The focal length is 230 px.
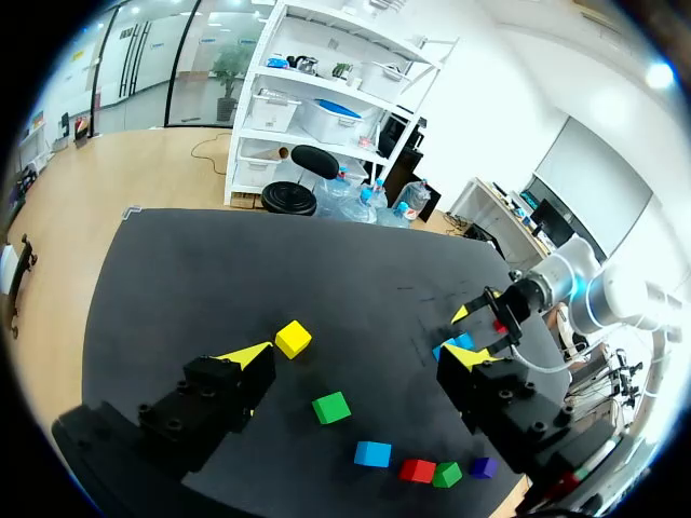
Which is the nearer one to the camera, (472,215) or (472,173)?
(472,173)

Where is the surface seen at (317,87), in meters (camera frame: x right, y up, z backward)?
(-0.289, 1.343, -1.333)

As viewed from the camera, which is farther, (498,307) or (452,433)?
(498,307)

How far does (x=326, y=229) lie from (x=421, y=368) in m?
0.314

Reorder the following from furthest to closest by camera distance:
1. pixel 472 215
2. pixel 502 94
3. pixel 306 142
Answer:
pixel 472 215, pixel 502 94, pixel 306 142

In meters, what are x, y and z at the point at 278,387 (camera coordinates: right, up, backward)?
(-0.090, -0.143, -0.223)

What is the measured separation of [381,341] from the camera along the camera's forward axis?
327 millimetres

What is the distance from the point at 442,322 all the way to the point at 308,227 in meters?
0.320

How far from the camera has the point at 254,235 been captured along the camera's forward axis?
0.360 metres

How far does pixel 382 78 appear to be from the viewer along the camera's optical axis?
1080 mm

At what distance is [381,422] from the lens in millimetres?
238

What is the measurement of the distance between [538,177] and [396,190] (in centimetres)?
252.1

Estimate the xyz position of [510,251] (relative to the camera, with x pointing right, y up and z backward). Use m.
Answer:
(2.289, 0.179, -2.812)

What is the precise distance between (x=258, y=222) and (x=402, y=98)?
2.117m

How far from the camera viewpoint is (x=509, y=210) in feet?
7.211

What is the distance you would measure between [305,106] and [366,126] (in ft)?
2.074

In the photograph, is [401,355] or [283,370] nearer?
[283,370]

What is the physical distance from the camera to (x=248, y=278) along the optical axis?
11.94 inches

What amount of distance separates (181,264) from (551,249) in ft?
10.270

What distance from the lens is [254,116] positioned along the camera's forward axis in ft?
3.389

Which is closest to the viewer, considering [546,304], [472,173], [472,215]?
[546,304]

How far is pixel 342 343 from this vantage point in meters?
0.299

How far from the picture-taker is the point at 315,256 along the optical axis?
0.391m
